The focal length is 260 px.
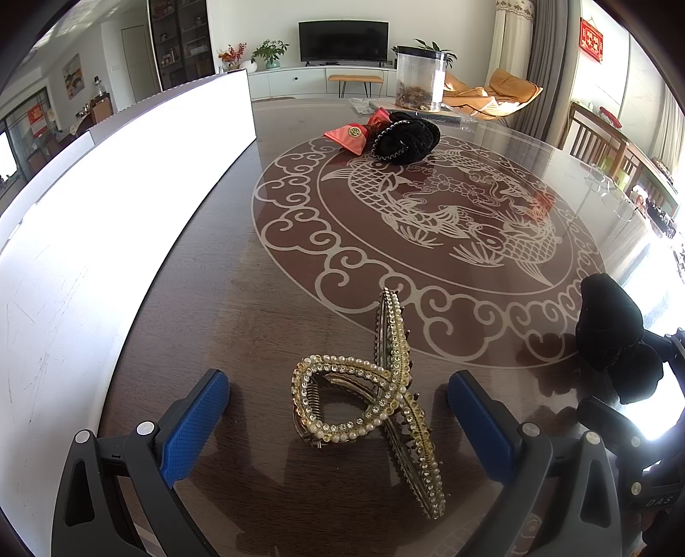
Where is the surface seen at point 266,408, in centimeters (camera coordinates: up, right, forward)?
(-4.9, -3.0, 10.7)

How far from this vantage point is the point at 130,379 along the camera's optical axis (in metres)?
0.109

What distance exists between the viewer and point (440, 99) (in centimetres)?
32.9

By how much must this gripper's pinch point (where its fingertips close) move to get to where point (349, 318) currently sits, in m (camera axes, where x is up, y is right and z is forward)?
(0.024, 0.007, 0.003)

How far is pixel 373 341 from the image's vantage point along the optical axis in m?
0.126

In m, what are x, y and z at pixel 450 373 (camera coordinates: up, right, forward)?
(-0.037, 0.055, 0.116)

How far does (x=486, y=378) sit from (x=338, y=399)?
7.5cm

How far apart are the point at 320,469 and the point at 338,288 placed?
0.092m

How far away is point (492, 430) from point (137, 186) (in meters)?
0.211

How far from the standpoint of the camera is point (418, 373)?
116 mm

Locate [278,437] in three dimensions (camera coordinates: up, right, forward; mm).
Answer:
(-60, -24, 100)

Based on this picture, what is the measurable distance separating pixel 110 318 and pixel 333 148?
0.839 feet

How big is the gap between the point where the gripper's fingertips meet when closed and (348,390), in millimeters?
26

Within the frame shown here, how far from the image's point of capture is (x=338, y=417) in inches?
4.13

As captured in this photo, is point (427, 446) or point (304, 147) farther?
point (304, 147)

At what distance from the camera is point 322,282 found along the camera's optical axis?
0.482 ft

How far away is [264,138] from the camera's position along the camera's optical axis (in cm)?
28.1

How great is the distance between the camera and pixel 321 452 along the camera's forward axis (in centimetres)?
9.6

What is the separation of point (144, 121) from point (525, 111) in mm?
2821

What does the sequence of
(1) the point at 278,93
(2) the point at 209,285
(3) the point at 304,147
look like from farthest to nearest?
(1) the point at 278,93, (3) the point at 304,147, (2) the point at 209,285

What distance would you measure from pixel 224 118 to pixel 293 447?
27.2cm

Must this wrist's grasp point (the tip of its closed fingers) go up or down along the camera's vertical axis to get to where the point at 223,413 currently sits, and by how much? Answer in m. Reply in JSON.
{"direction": "down", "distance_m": 0.018}

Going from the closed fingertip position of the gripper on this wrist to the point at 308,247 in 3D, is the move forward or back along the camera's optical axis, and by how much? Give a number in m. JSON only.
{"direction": "forward", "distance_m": 0.032}

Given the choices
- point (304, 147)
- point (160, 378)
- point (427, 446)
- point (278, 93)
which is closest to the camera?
point (427, 446)

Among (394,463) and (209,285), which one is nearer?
(394,463)

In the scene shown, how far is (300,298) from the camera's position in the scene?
0.460 ft
